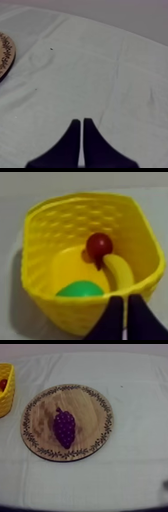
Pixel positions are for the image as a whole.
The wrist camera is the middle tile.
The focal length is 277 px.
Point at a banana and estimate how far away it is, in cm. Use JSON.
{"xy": [119, 272], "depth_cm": 46.5}
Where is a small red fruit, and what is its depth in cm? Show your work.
Pixel: (99, 244)
Endpoints: (92, 260), (106, 233)
Apparent size = √((106 − 92)² + (260 − 233)²) = 30 px
True size ≈ 5.6 cm
Depth = focal length × true size / apparent size = 277 × 5.6 / 30 = 51.7 cm
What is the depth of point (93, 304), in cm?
32.0
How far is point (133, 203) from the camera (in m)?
0.47
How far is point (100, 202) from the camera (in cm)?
50.8
